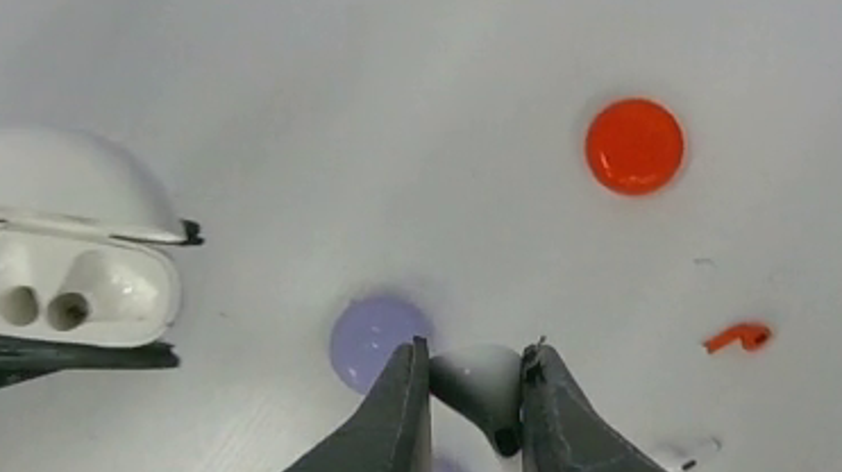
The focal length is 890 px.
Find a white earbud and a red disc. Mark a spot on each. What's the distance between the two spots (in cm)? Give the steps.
White earbud: at (686, 452), depth ~ 42.7 cm
Red disc: at (634, 146), depth ~ 43.9 cm
Gap across the image ~ 15.1 cm
Depth gap = 43.9 - 42.7 = 1.2 cm
Total distance = sqrt(gap across the image**2 + depth gap**2) = sqrt(15.1**2 + 1.2**2) = 15.1 cm
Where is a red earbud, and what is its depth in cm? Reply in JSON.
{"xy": [741, 334], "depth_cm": 43.0}
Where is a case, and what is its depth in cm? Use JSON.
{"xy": [39, 282], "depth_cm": 16.4}
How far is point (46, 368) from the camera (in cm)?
18.3
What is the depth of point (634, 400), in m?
0.434
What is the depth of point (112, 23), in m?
0.487
